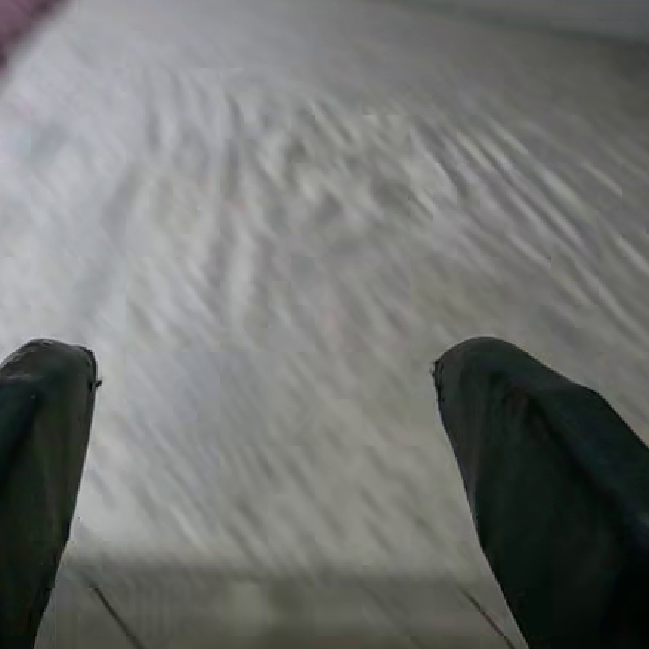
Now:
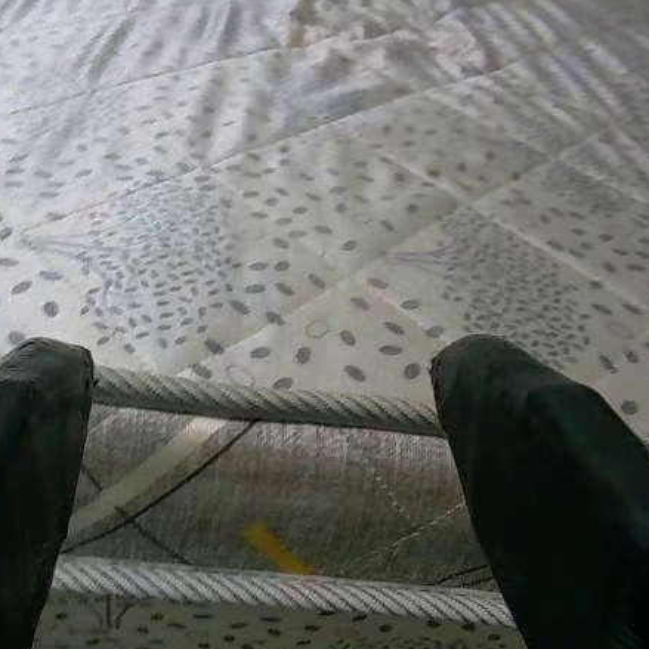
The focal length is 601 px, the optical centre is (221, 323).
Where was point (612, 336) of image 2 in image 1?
hidden
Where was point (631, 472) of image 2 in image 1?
on the gripper
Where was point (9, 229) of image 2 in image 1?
hidden
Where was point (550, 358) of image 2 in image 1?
hidden
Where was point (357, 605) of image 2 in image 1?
out of view
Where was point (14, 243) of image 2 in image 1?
hidden
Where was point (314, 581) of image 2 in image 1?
out of view
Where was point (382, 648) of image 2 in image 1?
out of view
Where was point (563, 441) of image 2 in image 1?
on the gripper
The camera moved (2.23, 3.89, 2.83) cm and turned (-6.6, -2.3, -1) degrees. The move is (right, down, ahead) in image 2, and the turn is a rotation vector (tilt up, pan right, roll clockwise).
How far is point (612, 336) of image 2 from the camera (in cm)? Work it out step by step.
Same point in image 1: hidden, so can't triangulate
Depth ~ 24.9 cm
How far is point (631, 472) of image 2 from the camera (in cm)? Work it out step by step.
Same point in image 1: it moves with the camera, so can't triangulate
Depth ~ 6.1 cm
